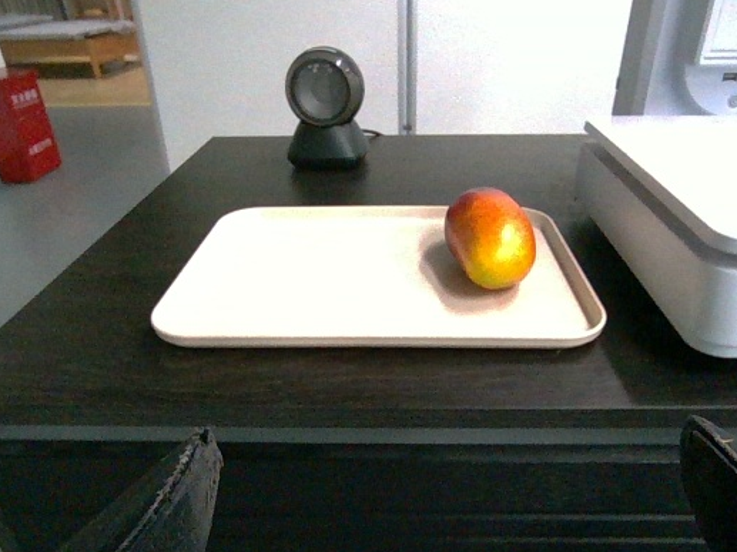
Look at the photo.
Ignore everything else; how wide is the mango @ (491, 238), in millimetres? About 60 mm.
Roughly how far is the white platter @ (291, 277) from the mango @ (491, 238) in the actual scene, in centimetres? About 16.0 cm.
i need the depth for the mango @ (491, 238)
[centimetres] About 40.3 cm.
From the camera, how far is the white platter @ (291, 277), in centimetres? About 45.4 cm.
